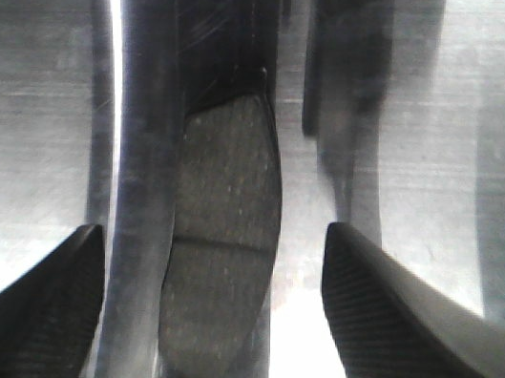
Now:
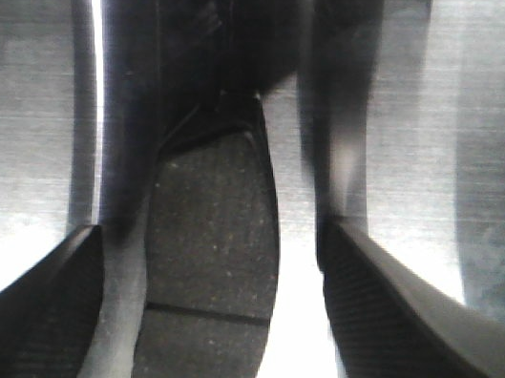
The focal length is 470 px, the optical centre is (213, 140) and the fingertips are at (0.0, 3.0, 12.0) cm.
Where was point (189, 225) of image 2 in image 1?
[209, 171]
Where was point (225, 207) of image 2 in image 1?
[238, 155]
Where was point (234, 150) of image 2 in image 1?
[245, 108]
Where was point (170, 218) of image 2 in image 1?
[194, 164]
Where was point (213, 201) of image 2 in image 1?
[228, 150]
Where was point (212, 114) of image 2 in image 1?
[228, 85]
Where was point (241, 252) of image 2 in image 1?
[250, 193]
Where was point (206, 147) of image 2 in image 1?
[223, 106]
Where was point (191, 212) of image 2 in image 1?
[211, 159]
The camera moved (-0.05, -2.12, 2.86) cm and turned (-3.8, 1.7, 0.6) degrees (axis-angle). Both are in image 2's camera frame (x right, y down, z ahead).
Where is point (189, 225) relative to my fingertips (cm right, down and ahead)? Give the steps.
Match in image 1: (209, 171)
Lens distortion: small
With the camera's turn undone = (209, 171) rotated by (3.8, -1.7, -0.6) degrees = (195, 140)
Disparity in y = 140 - 225 = -85 px
Pixels from centre = 140 - 140 = 0 px
Depth = (focal length × move down - pixels from centre × move ahead) / disparity = (470 × (-2.12) - 0 × 2.86) / (-85) = (-996.4 - 0) / (-85) = -996.4 / (-85) = 11.7 cm
Right of the camera = (x - centre x) × depth / focal length = (189 - 213) × 11.7 / 470 = -0.6 cm
Down from the camera = (y - centre y) × depth / focal length = (225 - 140) × 11.7 / 470 = 2.1 cm
From the fingertips = (right, down, depth) - fingertips = (-0.6, 2.1, 11.7) - (0.0, 3.0, 12.0) = (-0.6, -0.9, -0.3) cm
Between the fingers? yes
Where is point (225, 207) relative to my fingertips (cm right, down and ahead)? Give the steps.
Match in image 1: (238, 155)
Lens distortion: small
With the camera's turn undone = (238, 155) rotated by (3.8, -1.7, -0.6) degrees = (224, 124)
Disparity in y = 124 - 207 = -83 px
Pixels from centre = 124 - 140 = -16 px
Depth = (focal length × move down - pixels from centre × move ahead) / disparity = (470 × (-2.12) - (-16) × 2.86) / (-83) = (-996.4 - (-45.76)) / (-83) = -950.64 / (-83) = 11.5 cm
Right of the camera = (x - centre x) × depth / focal length = (225 - 213) × 11.5 / 470 = 0.3 cm
Down from the camera = (y - centre y) × depth / focal length = (207 - 140) × 11.5 / 470 = 1.6 cm
From the fingertips = (right, down, depth) - fingertips = (0.3, 1.6, 11.5) - (0.0, 3.0, 12.0) = (0.3, -1.4, -0.5) cm
Between the fingers? maybe
